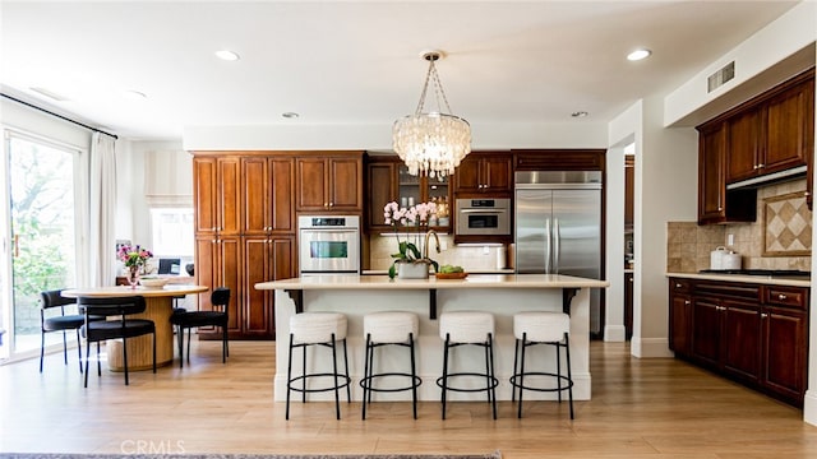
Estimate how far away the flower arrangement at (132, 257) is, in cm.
451.2
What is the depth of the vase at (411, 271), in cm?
351.4
